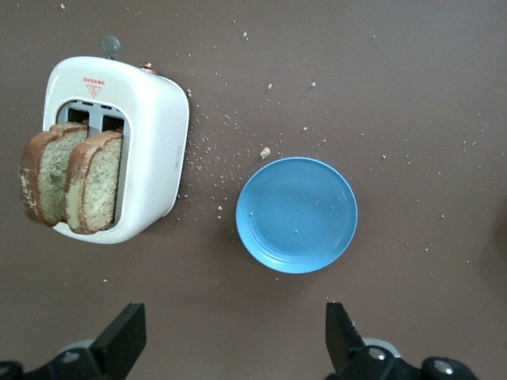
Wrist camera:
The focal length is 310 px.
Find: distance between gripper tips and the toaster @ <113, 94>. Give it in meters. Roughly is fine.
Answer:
Approximately 0.29m.
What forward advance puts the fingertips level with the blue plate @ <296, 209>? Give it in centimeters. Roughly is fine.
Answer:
Approximately 35cm.
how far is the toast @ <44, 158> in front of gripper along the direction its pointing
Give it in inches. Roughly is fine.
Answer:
Approximately 6in.
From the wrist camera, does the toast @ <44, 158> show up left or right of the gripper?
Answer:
Left.
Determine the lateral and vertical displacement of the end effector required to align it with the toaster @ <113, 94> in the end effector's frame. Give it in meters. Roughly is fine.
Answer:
0.15m left, 0.16m up.
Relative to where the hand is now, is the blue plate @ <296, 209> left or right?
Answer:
Right.
